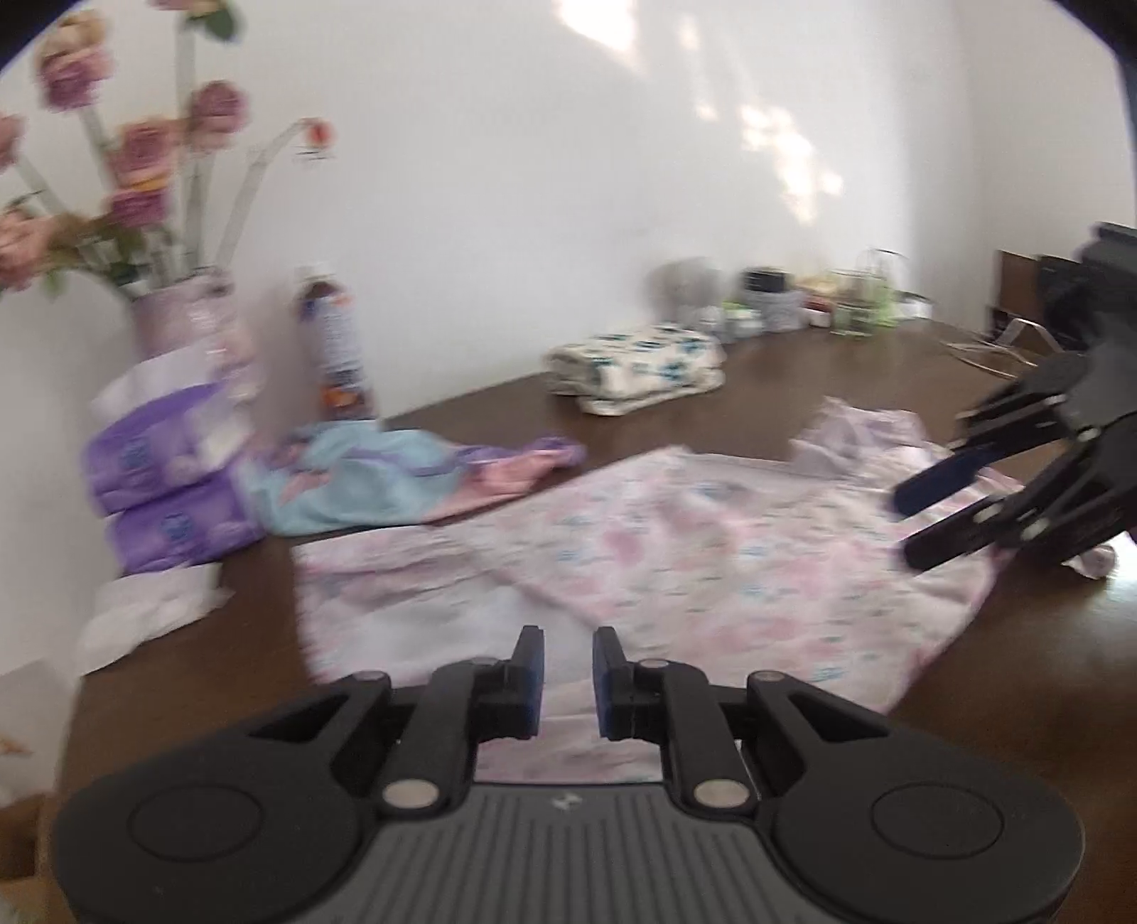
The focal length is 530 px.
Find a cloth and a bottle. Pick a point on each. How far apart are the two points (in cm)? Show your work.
Cloth: pixel (613, 373), depth ≈ 51.9 cm
Bottle: pixel (325, 306), depth ≈ 49.5 cm
Gap in the image plane ≈ 31.7 cm
Depth gap = 51.9 − 49.5 = 2.4 cm
Distance = √(gap in the image plane² + depth gap²) = √(31.7² + 2.4²) = 31.8 cm
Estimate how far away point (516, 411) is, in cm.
57.9
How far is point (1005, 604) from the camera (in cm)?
23.8
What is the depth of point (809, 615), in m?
0.264
